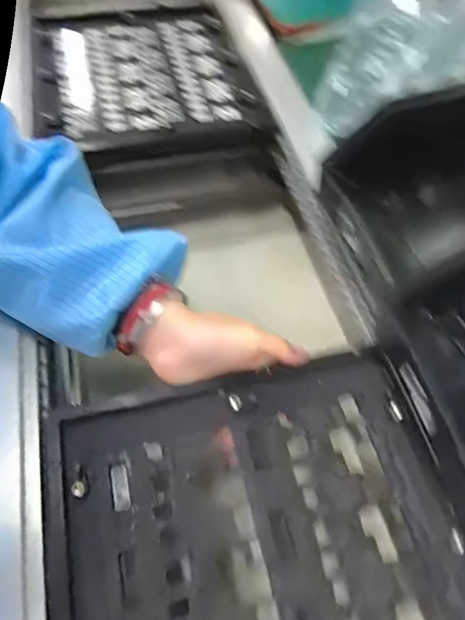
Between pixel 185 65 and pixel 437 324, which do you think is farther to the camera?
pixel 185 65

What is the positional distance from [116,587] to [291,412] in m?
0.163

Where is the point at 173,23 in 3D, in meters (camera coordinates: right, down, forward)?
(-0.089, -0.431, 0.693)

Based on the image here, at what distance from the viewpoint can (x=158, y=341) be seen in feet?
1.077

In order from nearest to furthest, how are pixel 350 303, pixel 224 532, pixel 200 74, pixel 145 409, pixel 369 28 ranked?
pixel 224 532 → pixel 145 409 → pixel 350 303 → pixel 369 28 → pixel 200 74

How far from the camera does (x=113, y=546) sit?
29.8cm

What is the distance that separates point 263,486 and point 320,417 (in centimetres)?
6.6

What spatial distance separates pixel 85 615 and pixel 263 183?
0.521m

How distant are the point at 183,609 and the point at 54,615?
2.98 inches

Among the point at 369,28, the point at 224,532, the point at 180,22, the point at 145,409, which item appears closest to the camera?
the point at 224,532

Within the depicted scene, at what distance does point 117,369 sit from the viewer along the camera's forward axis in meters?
0.475

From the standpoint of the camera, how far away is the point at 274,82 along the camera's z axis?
602 mm

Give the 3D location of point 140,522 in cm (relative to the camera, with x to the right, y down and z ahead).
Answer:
(-6.1, 14.2, 30.8)

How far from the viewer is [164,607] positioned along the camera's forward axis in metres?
0.282

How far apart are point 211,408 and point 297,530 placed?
103 mm

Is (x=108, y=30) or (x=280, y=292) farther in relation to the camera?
(x=108, y=30)

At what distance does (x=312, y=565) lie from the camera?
0.300 m

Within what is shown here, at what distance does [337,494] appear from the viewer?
324mm

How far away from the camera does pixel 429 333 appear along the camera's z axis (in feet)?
1.069

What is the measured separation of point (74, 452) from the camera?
1.075 feet

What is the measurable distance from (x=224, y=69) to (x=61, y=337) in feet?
1.512

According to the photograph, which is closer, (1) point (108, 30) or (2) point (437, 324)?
(2) point (437, 324)

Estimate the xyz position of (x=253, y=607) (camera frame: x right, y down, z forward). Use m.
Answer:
(0.013, 0.182, 0.283)
